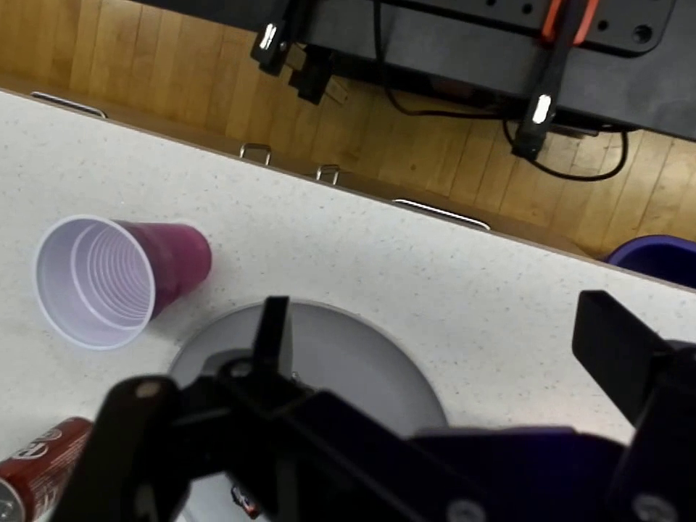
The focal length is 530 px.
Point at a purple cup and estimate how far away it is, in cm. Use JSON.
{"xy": [114, 267], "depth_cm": 42.1}
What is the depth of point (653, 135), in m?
1.128
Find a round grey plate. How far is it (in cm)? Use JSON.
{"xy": [349, 361], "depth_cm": 43.8}
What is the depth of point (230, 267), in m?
0.454
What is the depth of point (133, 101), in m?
1.399
